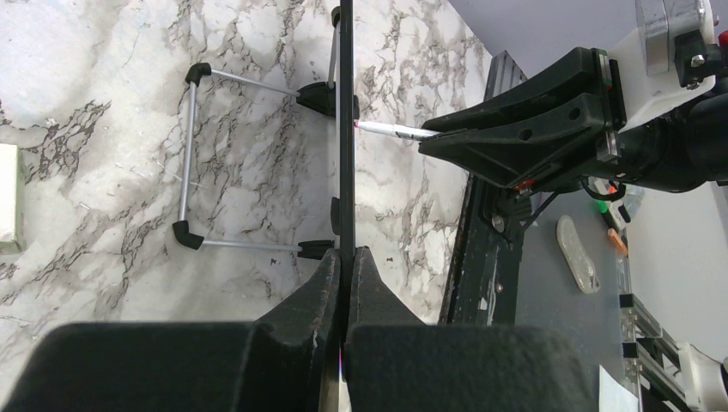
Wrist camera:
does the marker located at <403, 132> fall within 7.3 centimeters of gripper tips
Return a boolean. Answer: False
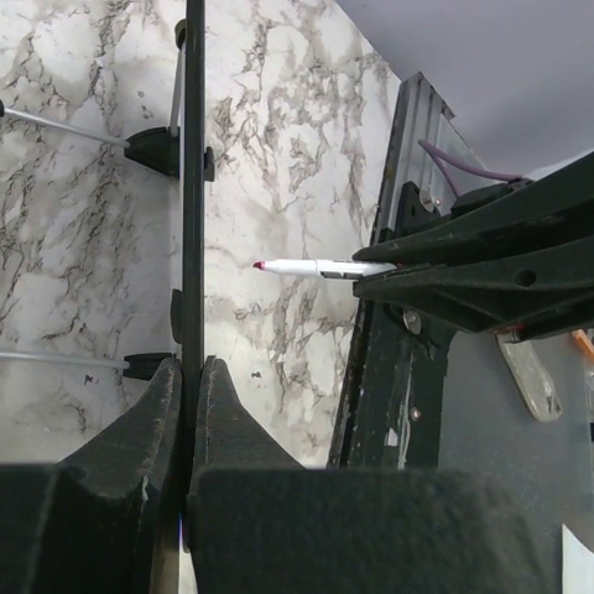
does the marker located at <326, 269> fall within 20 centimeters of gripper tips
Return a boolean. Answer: True
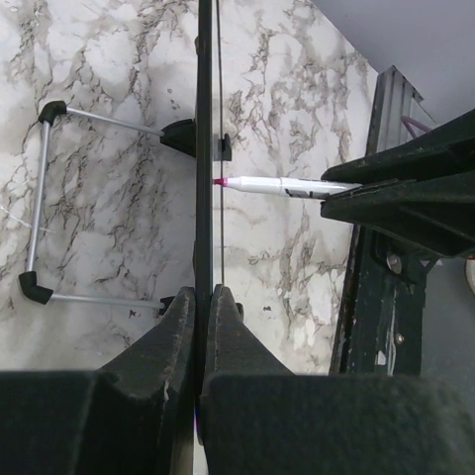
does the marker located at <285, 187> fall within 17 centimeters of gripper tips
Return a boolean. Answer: True
